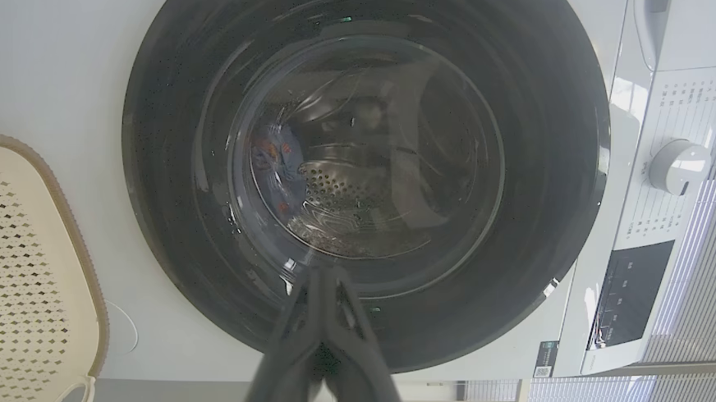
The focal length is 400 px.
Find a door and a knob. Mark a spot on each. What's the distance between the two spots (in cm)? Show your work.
Door: at (547, 166), depth ≈ 38.4 cm
Knob: at (678, 166), depth ≈ 39.7 cm
Difference in the image plane ≈ 14.5 cm
Depth difference = 39.7 - 38.4 = 1.3 cm
Distance = sqrt(difference in the image plane^2 + depth difference^2) = sqrt(14.5^2 + 1.3^2) = 14.6 cm
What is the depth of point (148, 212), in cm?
42.9
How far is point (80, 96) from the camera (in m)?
0.414
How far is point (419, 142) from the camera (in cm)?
44.3
